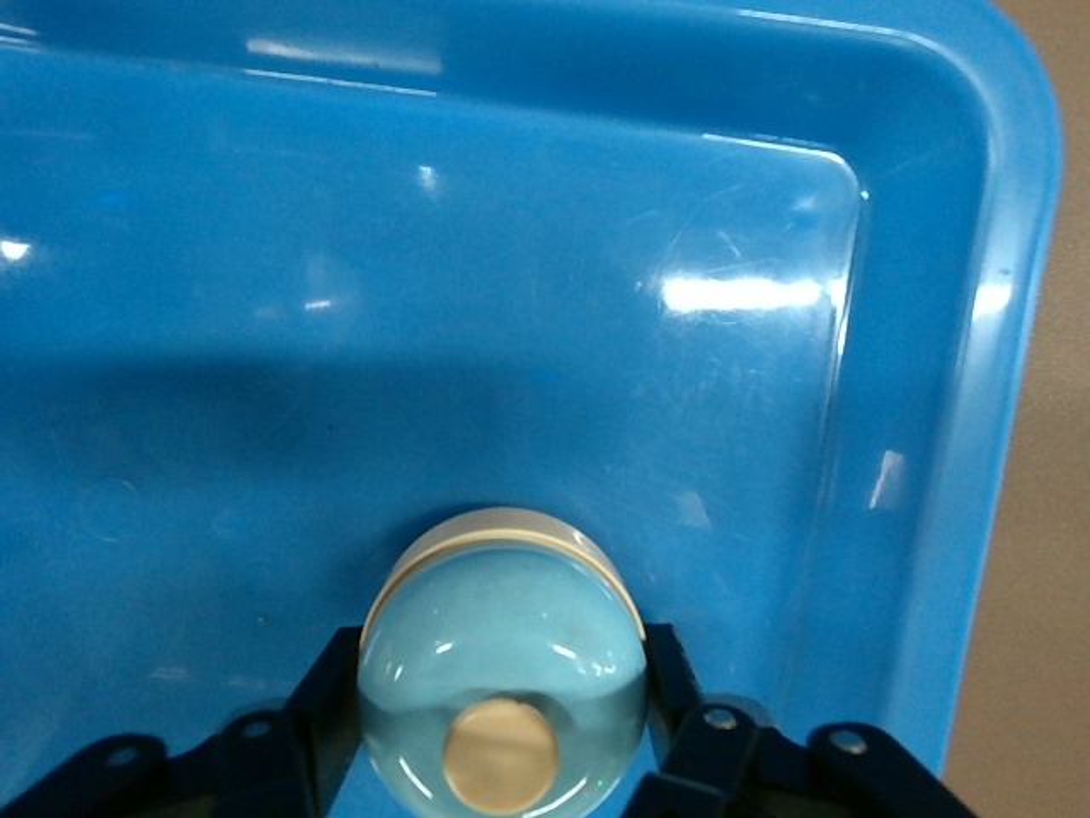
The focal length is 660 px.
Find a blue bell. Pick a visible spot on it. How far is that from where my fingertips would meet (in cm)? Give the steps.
Where the fingertips would meet: at (505, 651), depth ≈ 16.4 cm
Blue bell: at (503, 673), depth ≈ 11.4 cm
Ahead = object depth − fingertip depth = 11.4 − 16.4 = -5.0 cm
Right of the fingertips ≈ 0.3 cm
Down from the fingertips ≈ -1.4 cm
Distance = √(ahead² + right² + down²) = √((-5.0)² + 0.3² + (-1.4)²) = 5.2 cm
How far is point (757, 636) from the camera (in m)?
0.162
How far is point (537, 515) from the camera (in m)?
0.151
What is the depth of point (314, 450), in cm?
16.1
